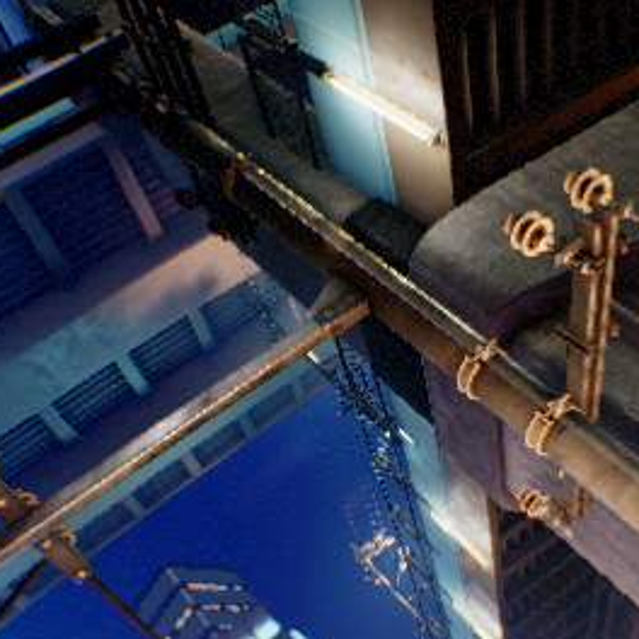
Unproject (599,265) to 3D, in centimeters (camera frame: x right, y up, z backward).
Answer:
(83, 15, -224)

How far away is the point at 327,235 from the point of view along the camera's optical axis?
3699 mm

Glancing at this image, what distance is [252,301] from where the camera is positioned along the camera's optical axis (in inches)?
870

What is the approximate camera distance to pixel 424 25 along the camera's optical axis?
7341 mm

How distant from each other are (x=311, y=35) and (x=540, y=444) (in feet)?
24.3

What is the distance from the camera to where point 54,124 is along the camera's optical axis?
17.4ft

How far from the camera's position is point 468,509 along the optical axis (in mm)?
14321

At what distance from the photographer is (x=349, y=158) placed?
10105 millimetres

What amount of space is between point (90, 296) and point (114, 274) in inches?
39.1

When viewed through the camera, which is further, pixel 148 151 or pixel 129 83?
pixel 148 151

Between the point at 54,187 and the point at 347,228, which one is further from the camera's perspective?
the point at 54,187

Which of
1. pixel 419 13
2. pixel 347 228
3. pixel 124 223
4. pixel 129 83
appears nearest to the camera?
pixel 129 83

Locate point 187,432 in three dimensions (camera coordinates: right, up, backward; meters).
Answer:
(-0.52, -0.48, -3.23)

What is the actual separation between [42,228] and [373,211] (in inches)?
611

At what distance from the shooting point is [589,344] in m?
2.50

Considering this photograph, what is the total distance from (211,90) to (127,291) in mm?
12044

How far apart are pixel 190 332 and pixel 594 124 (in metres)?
20.4

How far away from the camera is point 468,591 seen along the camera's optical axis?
711 inches

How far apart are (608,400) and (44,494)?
2306 cm

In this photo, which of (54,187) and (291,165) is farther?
(54,187)

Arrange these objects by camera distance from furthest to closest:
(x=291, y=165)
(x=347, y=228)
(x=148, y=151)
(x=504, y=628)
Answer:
1. (x=504, y=628)
2. (x=148, y=151)
3. (x=291, y=165)
4. (x=347, y=228)

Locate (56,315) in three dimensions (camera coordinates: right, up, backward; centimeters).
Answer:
(-737, -8, -2354)

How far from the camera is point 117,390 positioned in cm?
2749
